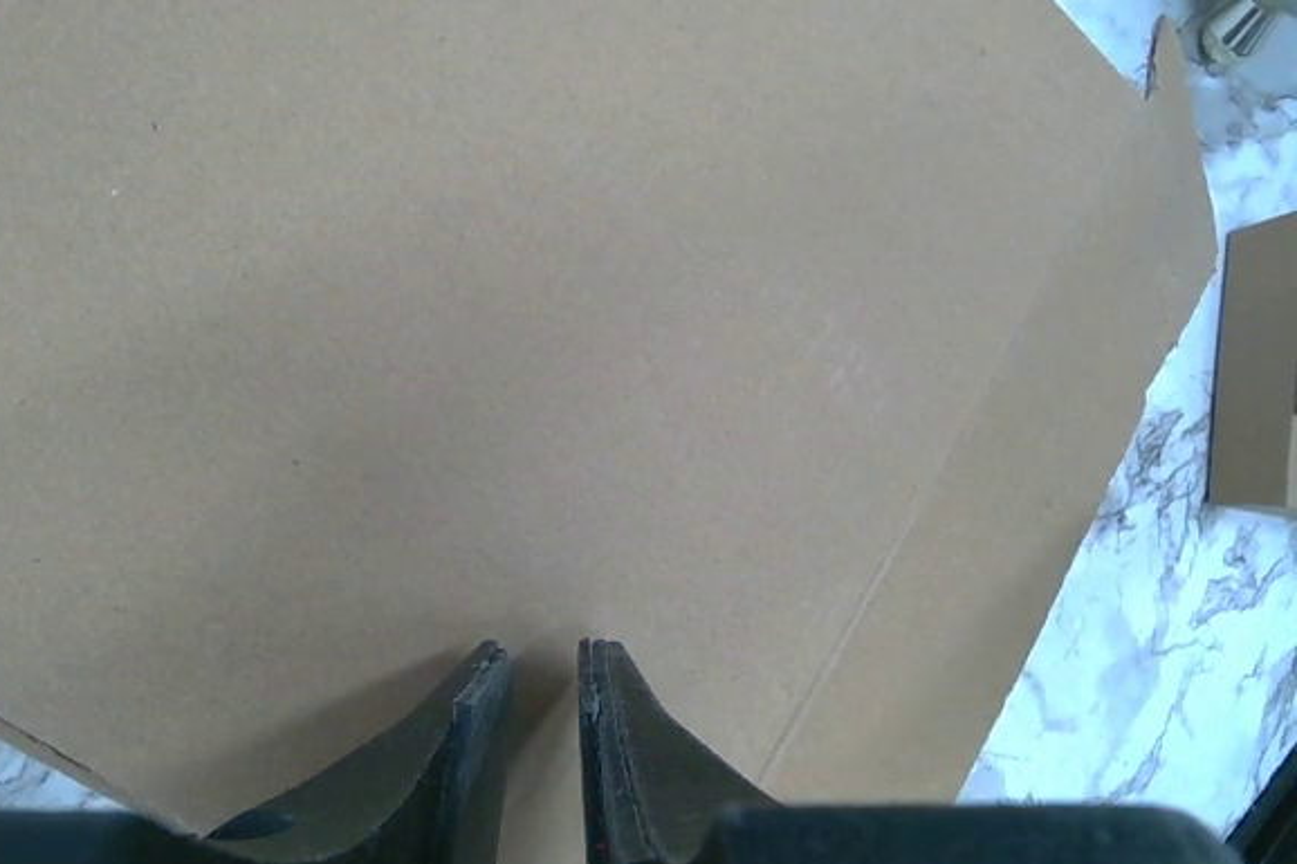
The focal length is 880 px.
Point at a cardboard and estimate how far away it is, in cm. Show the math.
Pixel: (1255, 393)
Edges: (1252, 227), (1252, 508)
Size in the image = 508 − 227 = 281 px
True size ≈ 13.1 cm
Depth = focal length × true size / size in the image = 880 × 13.1 / 281 = 41.0 cm
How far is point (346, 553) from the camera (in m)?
0.154
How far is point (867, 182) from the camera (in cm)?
20.8
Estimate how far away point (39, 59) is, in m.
0.136
